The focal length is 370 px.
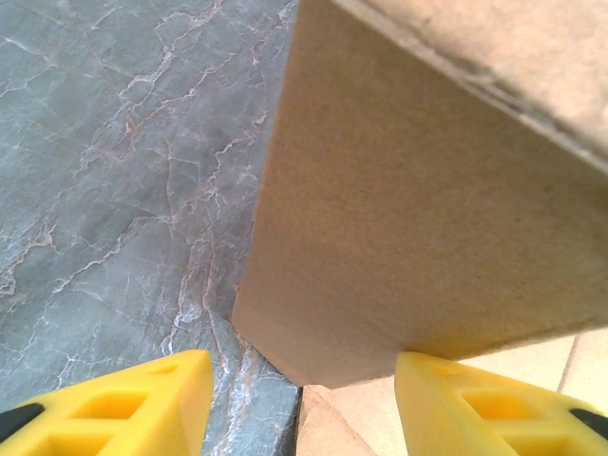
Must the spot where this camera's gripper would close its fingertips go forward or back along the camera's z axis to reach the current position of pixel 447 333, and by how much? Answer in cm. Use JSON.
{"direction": "back", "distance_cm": 1.7}

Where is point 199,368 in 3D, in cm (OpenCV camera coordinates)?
(-2.2, 3.1, 8.2)

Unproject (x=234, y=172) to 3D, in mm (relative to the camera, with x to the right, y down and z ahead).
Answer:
(-37, -32, 211)

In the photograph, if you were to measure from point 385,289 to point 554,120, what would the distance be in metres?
0.05

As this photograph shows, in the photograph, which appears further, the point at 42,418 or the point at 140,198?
the point at 140,198

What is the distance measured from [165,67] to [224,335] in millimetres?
152

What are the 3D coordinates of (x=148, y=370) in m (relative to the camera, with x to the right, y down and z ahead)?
(-0.032, 0.030, 0.078)

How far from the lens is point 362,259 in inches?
2.96

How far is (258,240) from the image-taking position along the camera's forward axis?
0.10 m

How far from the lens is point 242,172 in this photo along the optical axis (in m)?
0.21

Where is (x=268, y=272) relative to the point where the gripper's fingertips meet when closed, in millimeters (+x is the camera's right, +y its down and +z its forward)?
(-10, -22, 15)

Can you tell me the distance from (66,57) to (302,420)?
21.6 cm

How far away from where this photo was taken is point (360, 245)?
7.2 centimetres

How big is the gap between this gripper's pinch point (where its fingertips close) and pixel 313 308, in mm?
18

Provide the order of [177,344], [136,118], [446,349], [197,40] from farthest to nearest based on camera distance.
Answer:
[197,40], [136,118], [177,344], [446,349]

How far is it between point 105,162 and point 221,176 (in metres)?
0.06

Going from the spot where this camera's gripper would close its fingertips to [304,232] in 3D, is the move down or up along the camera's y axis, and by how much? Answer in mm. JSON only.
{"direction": "up", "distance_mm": 34}

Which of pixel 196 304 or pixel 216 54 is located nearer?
pixel 196 304

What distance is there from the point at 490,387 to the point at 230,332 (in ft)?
0.44

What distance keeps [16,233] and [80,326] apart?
0.05m

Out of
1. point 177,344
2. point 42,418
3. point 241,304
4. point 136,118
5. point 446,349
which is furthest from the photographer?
point 136,118

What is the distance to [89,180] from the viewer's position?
0.573 feet

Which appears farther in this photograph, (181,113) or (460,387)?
(181,113)

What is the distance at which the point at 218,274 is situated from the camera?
0.19m

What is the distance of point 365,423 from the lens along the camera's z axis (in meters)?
0.20

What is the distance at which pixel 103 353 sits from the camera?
156 mm

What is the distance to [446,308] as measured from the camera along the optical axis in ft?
0.23
